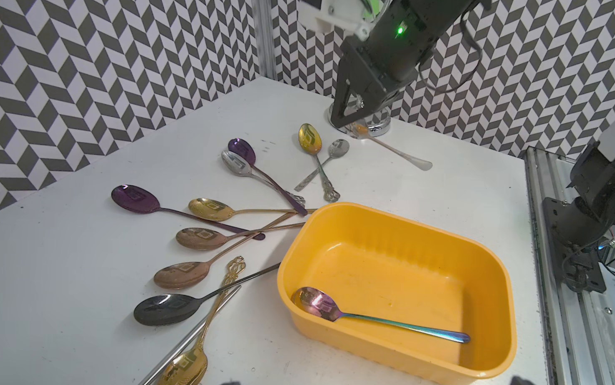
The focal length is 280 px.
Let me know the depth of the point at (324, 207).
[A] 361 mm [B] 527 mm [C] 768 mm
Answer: A
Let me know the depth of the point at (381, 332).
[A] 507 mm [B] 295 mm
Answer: B
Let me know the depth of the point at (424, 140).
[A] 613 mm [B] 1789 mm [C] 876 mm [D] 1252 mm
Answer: A
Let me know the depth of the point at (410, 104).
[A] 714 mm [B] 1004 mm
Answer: A
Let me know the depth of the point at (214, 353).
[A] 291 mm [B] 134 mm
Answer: A
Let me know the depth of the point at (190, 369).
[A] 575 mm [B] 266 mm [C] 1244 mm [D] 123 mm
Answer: B
